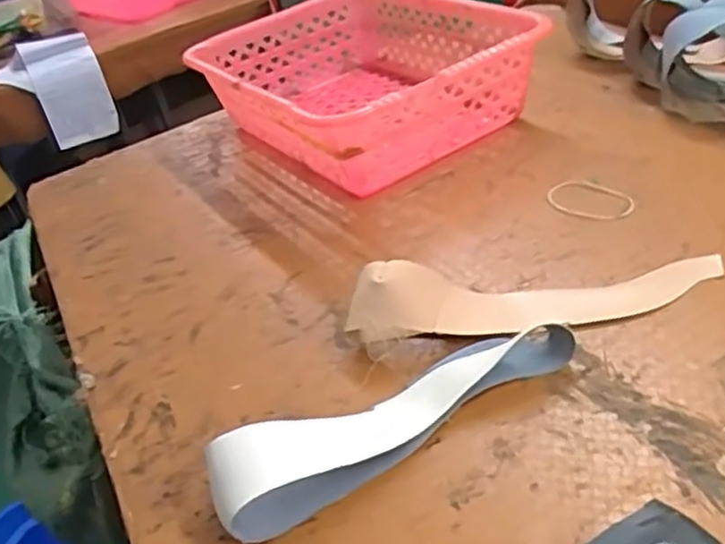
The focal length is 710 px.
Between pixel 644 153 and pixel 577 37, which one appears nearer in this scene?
pixel 644 153

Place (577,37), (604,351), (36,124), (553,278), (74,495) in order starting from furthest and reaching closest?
1. (36,124)
2. (577,37)
3. (74,495)
4. (553,278)
5. (604,351)

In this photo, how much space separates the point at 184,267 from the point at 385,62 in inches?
19.97

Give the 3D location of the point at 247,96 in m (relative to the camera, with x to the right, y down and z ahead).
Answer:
(-0.135, -0.206, 0.840)

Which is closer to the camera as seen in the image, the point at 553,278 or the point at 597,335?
the point at 597,335

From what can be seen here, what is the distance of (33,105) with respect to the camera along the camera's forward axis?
4.634 feet

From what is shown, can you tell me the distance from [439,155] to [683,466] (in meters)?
0.47

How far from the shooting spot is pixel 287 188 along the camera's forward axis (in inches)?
33.76

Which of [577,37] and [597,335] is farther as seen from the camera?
[577,37]

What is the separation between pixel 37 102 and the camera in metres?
1.40

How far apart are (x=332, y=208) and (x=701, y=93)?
45.5 centimetres

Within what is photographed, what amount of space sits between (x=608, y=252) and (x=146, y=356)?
1.403 ft

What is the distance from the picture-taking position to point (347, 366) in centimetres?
59.0

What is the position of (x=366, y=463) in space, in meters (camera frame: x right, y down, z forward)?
(0.003, 0.131, 0.490)

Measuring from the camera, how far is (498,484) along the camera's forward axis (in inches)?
18.50

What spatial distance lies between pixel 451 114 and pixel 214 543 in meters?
0.51

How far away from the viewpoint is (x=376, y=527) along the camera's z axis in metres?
0.46

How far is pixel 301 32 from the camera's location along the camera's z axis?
105.4 centimetres

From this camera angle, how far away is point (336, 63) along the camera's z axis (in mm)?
1112

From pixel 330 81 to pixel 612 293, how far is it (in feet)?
2.18

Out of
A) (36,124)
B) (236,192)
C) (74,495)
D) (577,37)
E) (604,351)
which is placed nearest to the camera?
(604,351)

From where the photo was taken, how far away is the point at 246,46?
1.02m

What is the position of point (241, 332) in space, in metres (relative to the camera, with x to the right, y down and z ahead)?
(-0.109, 0.055, 0.650)
